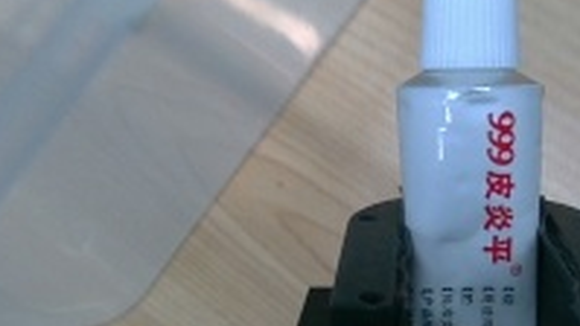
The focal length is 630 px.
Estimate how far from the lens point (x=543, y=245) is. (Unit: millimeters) roughly 89 millimeters
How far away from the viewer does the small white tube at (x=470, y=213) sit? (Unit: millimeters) roughly 88 millimeters
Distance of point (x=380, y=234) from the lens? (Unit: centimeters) roughly 9.3 centimeters
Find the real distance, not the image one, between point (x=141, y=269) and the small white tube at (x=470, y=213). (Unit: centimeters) roughly 13.0 centimeters
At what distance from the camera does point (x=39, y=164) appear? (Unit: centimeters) roughly 21.0 centimeters
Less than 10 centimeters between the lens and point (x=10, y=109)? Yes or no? no
